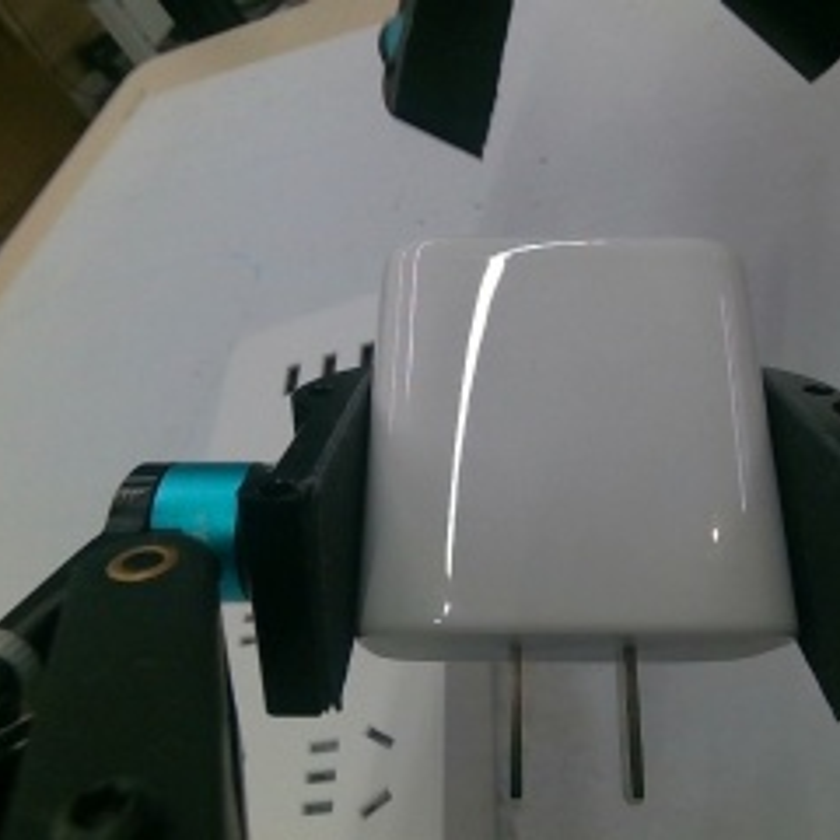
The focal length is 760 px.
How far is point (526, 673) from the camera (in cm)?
19.6
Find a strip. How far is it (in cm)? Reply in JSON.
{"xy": [355, 778], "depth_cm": 16.7}
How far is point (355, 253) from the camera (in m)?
0.334
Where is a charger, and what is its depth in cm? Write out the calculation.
Location: (565, 435)
Opposite edges: (577, 243), (577, 645)
Size in the image = 645 - 243 = 402 px
Real size ≈ 5.1 cm
Distance = focal length · real size / size in the image = 760 · 5.1 / 402 = 9.6 cm
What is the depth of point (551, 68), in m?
0.364
